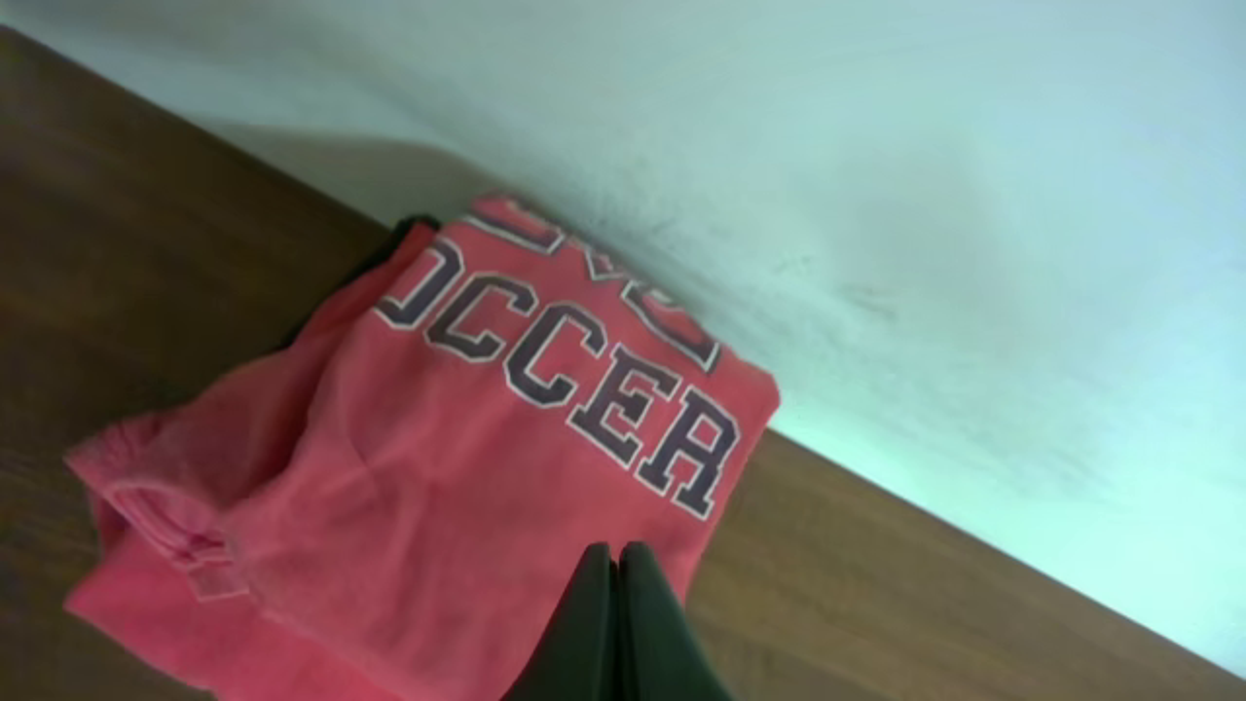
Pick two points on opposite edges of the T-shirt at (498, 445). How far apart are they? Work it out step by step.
True size ≈ 27.0 cm
Endpoints: (161, 669), (690, 319)
Size in pixels = sqrt((690 - 161)^2 + (669 - 319)^2) = 634 px
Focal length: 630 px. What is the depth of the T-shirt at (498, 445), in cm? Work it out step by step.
Depth = focal length * true size / size in pixels = 630 * 27.0 / 634 = 26.8 cm
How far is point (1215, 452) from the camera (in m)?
0.353
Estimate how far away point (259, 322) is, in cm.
37.6
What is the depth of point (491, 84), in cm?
30.8
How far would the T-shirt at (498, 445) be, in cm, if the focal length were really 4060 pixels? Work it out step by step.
Depth = focal length * true size / size in pixels = 4060 * 27.0 / 634 = 172.9 cm
